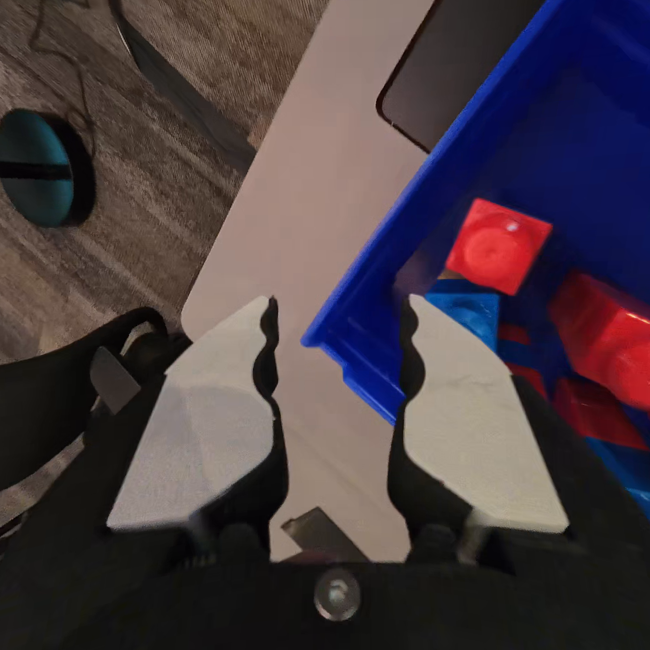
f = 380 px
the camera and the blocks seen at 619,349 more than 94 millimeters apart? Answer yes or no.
yes

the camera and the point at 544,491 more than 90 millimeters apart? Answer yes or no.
no

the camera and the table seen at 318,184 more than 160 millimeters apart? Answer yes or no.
yes

